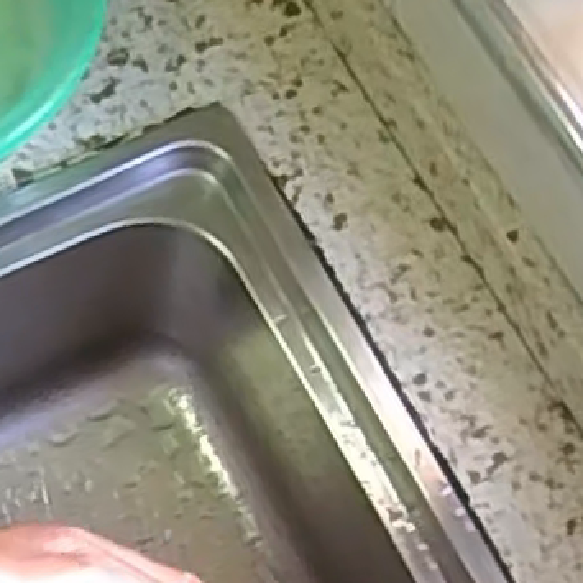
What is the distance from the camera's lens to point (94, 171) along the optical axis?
56.1 centimetres

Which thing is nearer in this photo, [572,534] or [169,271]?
[572,534]

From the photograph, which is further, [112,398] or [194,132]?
[112,398]

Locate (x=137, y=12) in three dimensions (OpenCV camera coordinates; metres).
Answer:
(-0.087, -0.157, 0.603)

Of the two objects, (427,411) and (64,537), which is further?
(427,411)

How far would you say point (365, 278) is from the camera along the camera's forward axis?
561 mm

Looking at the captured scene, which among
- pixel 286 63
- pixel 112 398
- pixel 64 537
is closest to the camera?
pixel 64 537

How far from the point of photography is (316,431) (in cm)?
62.8

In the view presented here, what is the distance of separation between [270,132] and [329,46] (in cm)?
6.1

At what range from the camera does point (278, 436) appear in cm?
64.1

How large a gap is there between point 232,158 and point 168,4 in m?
0.107

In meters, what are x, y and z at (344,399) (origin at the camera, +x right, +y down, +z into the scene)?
(0.027, 0.056, 0.554)

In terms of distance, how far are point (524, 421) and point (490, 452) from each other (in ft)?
0.081

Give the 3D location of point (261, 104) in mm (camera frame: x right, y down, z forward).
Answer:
(-17, -102, 593)

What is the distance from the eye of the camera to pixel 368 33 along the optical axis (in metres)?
0.573

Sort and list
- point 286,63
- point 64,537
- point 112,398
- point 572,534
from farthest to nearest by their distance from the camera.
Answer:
point 112,398, point 286,63, point 572,534, point 64,537

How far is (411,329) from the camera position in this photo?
0.554 metres

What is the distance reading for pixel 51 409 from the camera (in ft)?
2.303

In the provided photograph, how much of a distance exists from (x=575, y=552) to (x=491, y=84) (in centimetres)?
22.8

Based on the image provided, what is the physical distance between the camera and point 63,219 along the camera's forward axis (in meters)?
0.556

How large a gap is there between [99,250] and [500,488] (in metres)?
0.240

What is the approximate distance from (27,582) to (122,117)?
0.316 m

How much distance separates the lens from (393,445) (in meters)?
0.538
